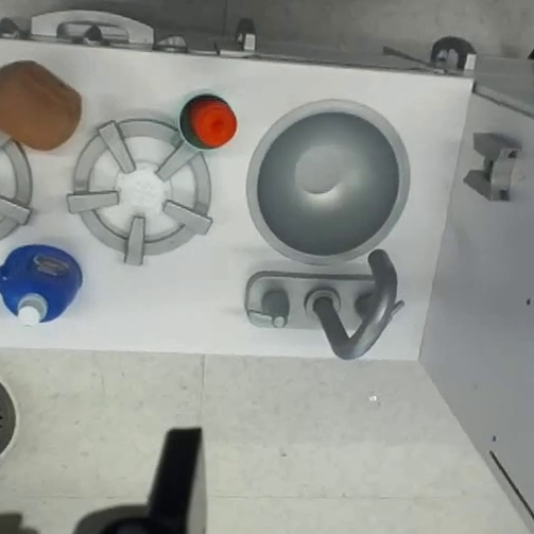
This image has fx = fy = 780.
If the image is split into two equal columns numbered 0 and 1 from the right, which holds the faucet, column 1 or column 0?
column 0
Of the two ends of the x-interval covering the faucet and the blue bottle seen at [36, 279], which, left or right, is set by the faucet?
right
